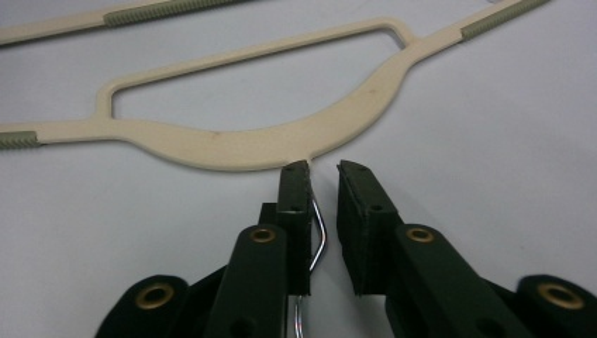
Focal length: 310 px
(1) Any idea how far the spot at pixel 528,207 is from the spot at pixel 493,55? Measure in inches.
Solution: Around 3.2 in
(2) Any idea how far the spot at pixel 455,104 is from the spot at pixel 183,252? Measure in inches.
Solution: Around 4.9 in
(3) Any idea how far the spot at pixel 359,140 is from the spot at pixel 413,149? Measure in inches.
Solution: Around 0.8 in
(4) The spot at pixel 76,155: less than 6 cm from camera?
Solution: No
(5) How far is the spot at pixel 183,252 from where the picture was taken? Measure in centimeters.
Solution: Around 10.1 cm
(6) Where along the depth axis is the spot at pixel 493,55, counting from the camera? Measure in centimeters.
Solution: Around 14.7 cm
